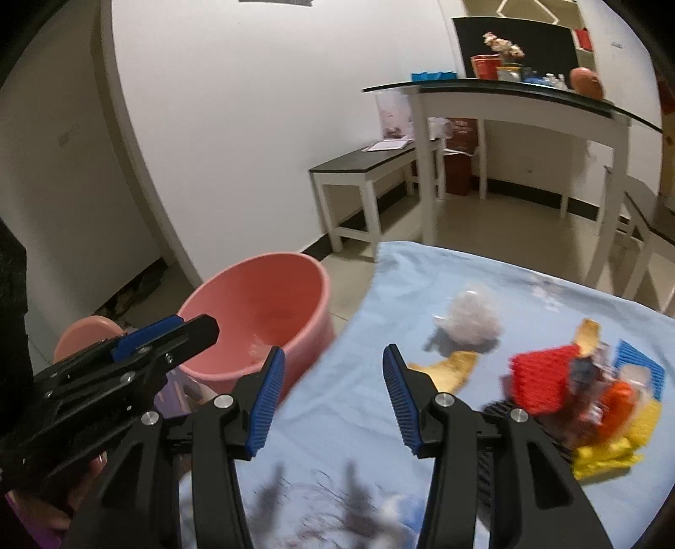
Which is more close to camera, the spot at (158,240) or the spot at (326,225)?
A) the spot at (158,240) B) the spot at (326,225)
B
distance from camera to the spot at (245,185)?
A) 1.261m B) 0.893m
B
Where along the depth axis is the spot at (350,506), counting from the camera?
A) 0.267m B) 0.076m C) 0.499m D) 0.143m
D
